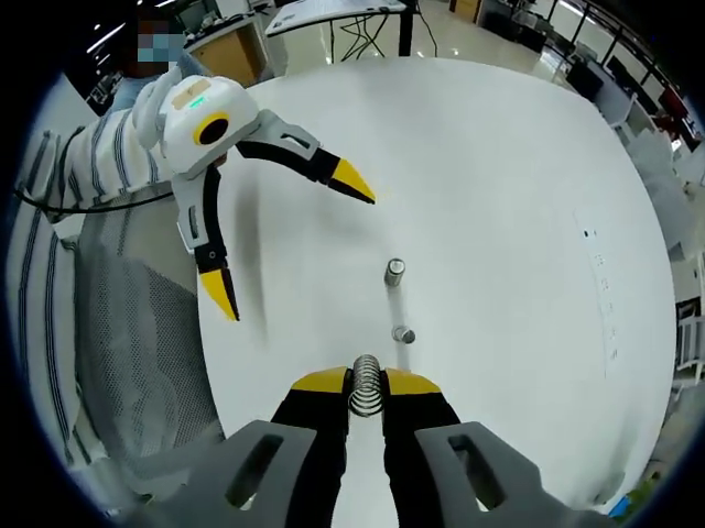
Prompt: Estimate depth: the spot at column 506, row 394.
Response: 20.3 cm

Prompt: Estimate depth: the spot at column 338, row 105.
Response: 31.5 cm

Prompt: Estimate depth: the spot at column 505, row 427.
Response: 19.2 cm

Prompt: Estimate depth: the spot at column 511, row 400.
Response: 20.0 cm

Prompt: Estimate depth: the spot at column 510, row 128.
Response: 29.6 cm

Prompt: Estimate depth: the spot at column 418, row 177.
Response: 27.2 cm

